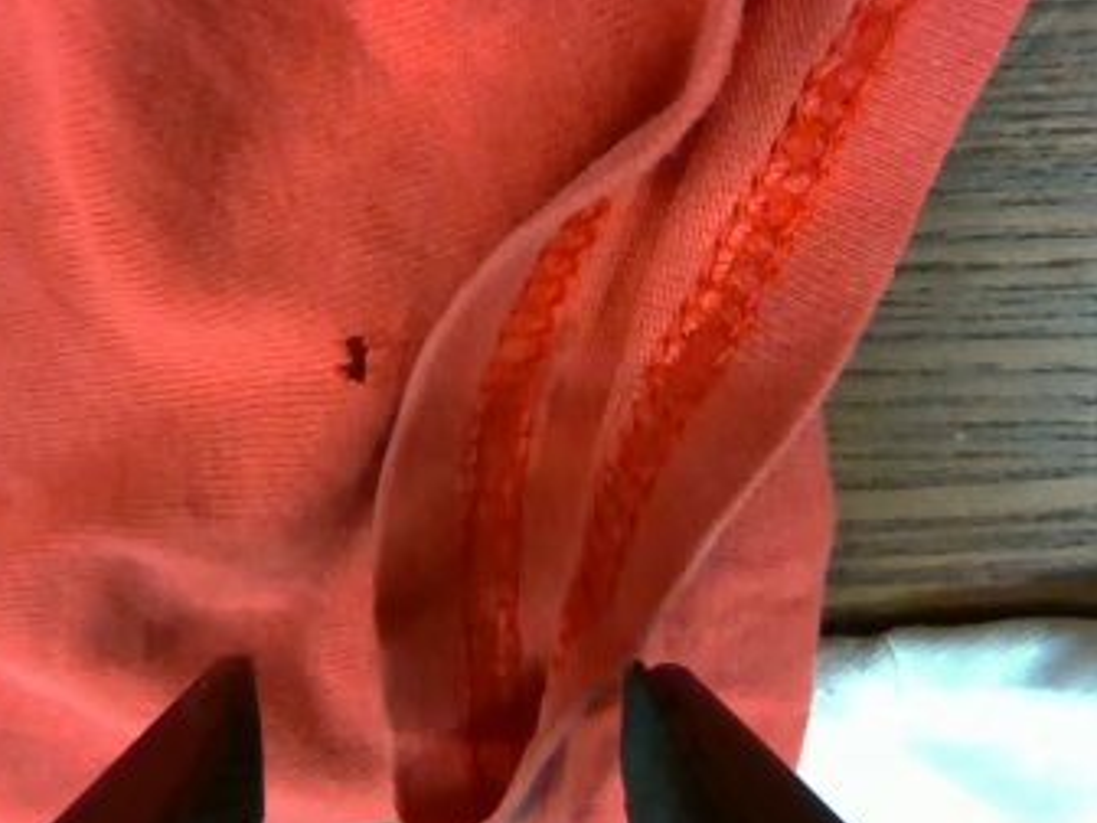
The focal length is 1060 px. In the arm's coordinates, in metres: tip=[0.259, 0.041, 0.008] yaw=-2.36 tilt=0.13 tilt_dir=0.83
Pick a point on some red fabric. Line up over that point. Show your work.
Red fabric: pixel (53, 83)
Where the gripper would land: (484, 602)
Offset right in the image: about -0.040 m
Offset up in the image: about 0.051 m
Image right, in the arm's axes = (cos(yaw), sin(yaw)) = (cos(-2.36), sin(-2.36)) = (-0.710, -0.704)
Image up, in the arm's axes = (-sin(yaw), cos(yaw)) = (0.704, -0.710)
Move = offset right * image right + offset up * image up = -0.040 * (-0.710, -0.704) + 0.051 * (0.704, -0.710) = (0.064, -0.008) m
New position = tip + move = (0.259, 0.041) + (0.064, -0.008) = (0.323, 0.033) m
Length of the move = sqrt(0.064^2 + (-0.008)^2) = 0.064 m
Lined up already (within 0.02 m)? 0.064 >= 0.02, so no
